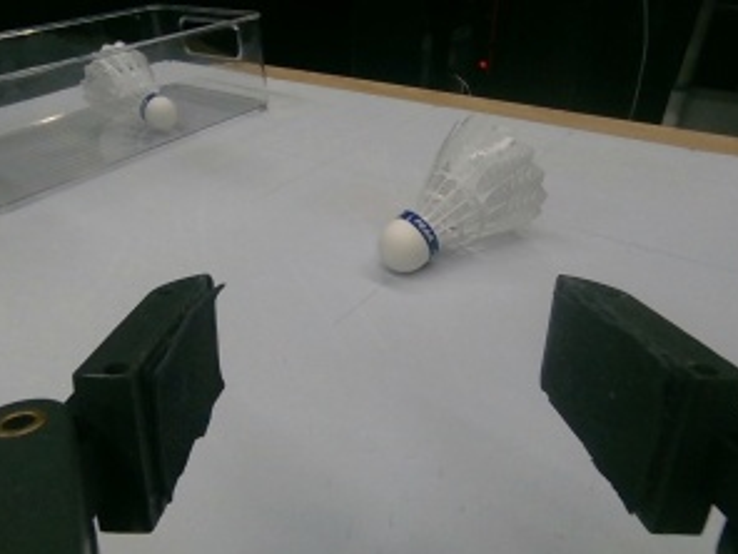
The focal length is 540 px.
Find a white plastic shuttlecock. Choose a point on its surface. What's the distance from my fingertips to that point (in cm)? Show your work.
Where the fingertips would meet: pixel (380, 331), depth: about 11.2 cm
White plastic shuttlecock: pixel (120, 91), depth: about 37.4 cm
Ahead = object depth - fingertip depth = 37.4 - 11.2 = 26.2 cm
Right of the fingertips: about -15.9 cm
Down from the fingertips: about -15.1 cm
Straight-line distance = sqrt(ahead^2 + right^2 + down^2) = sqrt(26.2^2 + (-15.9)^2 + (-15.1)^2) = 34.2 cm
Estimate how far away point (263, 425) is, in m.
0.190
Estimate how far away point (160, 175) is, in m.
0.377
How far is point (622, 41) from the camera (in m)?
1.441
